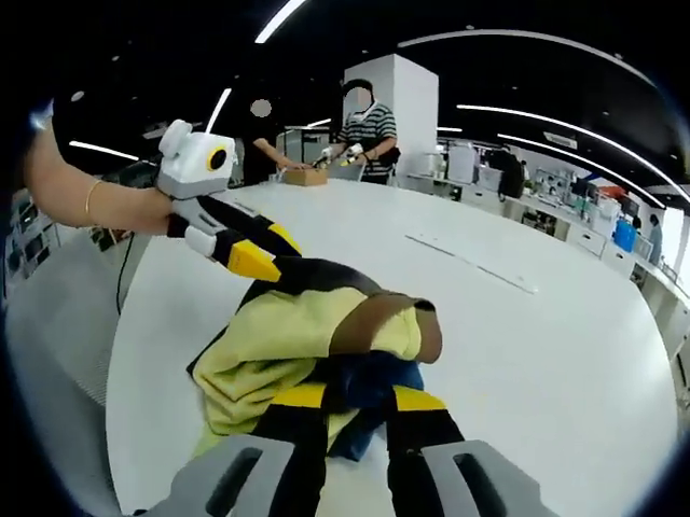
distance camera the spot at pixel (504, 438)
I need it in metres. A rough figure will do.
0.12 metres
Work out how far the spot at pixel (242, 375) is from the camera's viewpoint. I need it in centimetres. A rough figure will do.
11 centimetres
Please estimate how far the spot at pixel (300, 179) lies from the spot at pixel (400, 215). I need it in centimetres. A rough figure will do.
81 centimetres
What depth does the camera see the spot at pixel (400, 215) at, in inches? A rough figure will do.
25 inches
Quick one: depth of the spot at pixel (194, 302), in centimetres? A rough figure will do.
26 centimetres
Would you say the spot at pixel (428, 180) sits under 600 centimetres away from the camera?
yes
